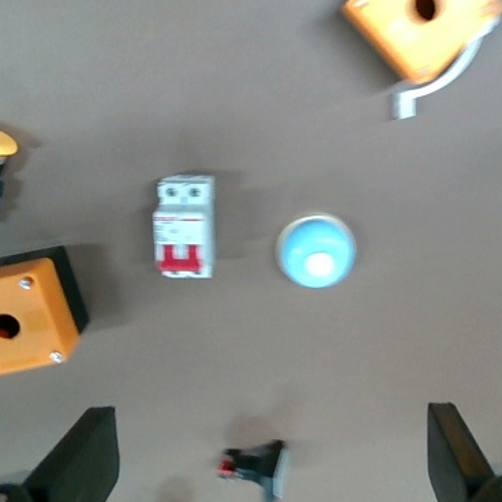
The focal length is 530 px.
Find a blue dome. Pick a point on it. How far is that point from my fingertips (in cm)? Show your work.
Where the fingertips would meet: at (272, 415), depth ≈ 16.4 cm
Blue dome: at (318, 247), depth ≈ 42.9 cm
Forward = object depth - fingertip depth = 42.9 - 16.4 = 26.5 cm
Right of the fingertips ≈ 2.0 cm
Down from the fingertips ≈ -4.0 cm
Straight-line distance = √(forward² + right² + down²) = √(26.5² + 2.0² + (-4.0)²) = 26.9 cm
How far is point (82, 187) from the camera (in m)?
0.44
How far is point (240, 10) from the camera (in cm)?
40.8
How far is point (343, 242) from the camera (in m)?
0.43
